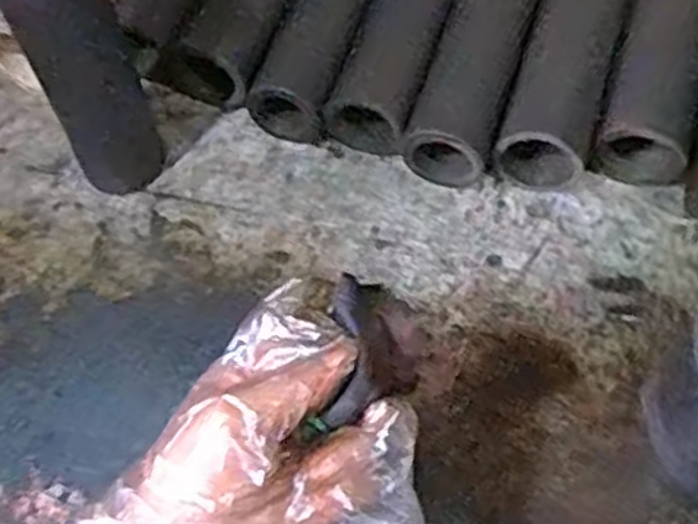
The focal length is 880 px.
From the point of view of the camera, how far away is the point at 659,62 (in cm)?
58.6

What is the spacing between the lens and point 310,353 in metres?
0.384

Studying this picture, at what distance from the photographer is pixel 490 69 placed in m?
0.585

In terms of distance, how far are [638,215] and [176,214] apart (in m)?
0.297

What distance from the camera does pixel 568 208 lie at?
572 millimetres

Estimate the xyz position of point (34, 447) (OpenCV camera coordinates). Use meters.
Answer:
(-0.184, 0.109, 0.504)

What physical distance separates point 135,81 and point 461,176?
0.217 metres

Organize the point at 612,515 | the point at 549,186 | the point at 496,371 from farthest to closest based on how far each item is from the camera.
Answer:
1. the point at 549,186
2. the point at 496,371
3. the point at 612,515

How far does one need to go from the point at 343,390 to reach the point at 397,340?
0.031 meters

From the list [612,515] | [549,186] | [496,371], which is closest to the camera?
[612,515]

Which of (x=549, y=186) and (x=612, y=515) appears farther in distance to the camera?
(x=549, y=186)

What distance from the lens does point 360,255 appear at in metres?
0.561

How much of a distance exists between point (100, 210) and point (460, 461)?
0.932 ft

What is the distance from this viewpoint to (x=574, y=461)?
49.4 centimetres

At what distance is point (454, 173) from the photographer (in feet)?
1.864

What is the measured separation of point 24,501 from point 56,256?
0.165 metres

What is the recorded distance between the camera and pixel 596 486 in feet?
1.593

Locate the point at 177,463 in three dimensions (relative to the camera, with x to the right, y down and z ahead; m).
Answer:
(-0.073, 0.086, 0.365)

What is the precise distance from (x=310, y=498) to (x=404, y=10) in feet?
1.195

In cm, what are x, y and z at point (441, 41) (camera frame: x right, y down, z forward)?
(6.0, -14.1, 59.9)

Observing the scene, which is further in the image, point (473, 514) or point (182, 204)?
point (182, 204)

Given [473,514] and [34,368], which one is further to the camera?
[34,368]

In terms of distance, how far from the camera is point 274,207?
0.583 meters
